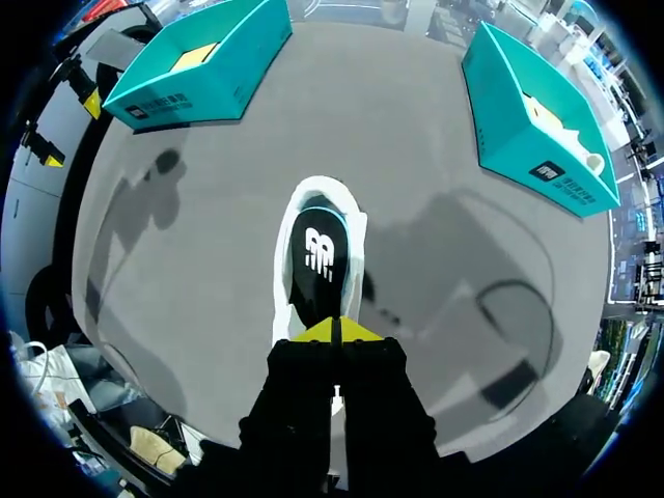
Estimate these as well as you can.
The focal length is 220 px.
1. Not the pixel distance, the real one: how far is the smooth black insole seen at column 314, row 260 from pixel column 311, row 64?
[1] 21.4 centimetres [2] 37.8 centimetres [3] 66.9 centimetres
2
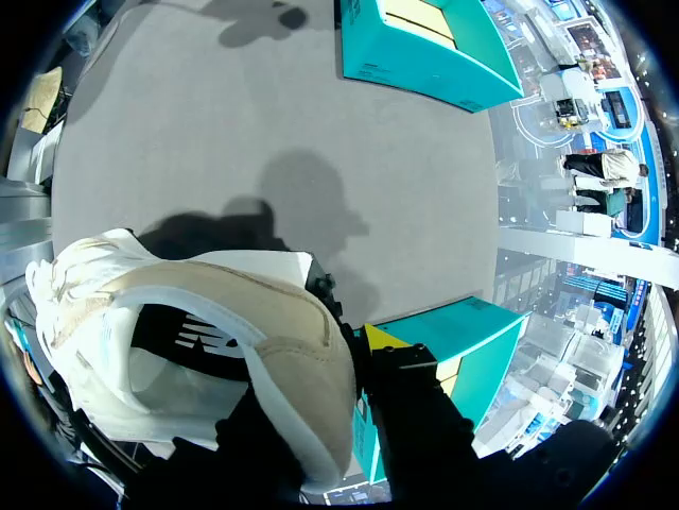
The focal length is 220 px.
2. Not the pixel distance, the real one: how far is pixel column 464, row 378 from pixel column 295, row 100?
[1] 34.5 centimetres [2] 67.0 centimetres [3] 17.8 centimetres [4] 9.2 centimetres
2
